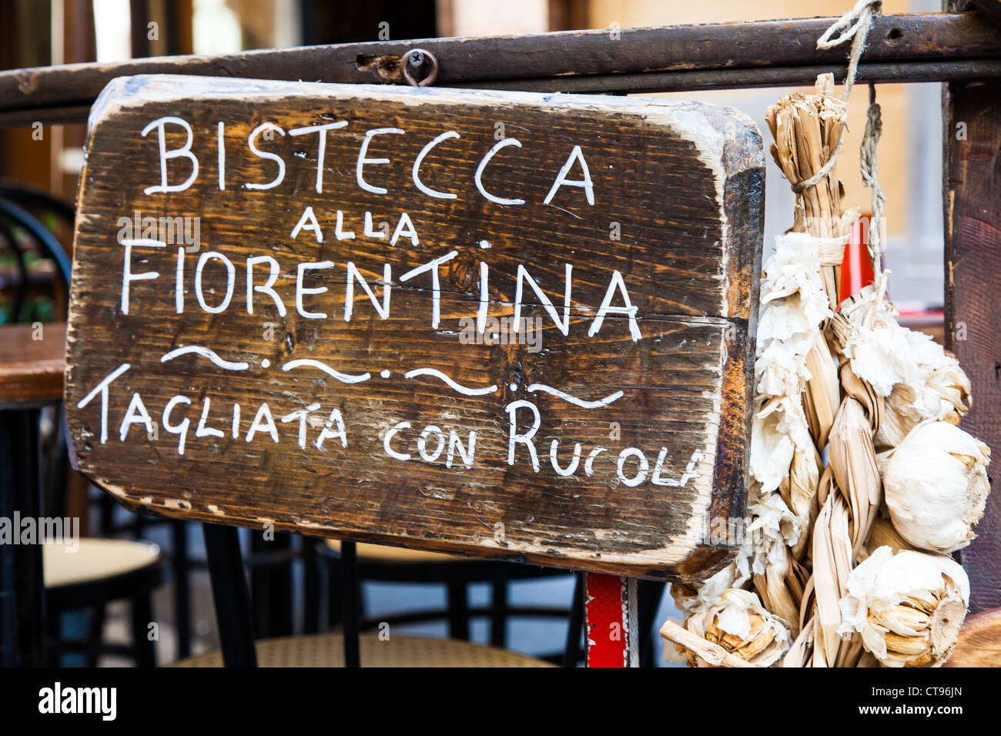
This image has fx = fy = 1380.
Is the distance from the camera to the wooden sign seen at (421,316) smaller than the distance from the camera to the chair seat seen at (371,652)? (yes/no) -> yes
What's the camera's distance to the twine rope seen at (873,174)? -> 84.4 centimetres or so.
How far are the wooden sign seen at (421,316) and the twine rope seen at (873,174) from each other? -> They're about 28.9 centimetres apart.
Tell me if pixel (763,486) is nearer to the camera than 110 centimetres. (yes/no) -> yes
